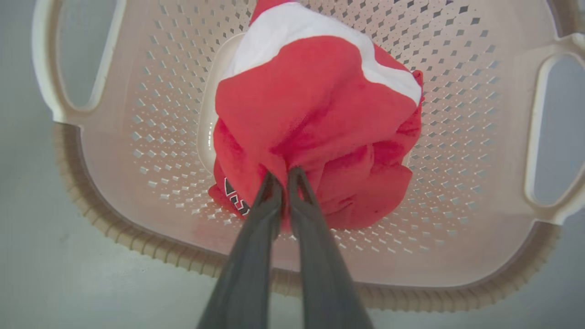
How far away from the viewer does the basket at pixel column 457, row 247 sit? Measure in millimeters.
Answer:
Roughly 161 mm.
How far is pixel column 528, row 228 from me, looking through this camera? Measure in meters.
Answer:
Roughly 0.132 m.
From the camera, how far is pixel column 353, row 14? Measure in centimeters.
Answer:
Roughly 21.6 cm.
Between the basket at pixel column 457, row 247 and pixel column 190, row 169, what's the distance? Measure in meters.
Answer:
Roughly 0.240 m.
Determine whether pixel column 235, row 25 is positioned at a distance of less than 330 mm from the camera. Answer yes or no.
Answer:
Yes.
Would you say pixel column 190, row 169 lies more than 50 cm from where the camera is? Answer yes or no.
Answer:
No.
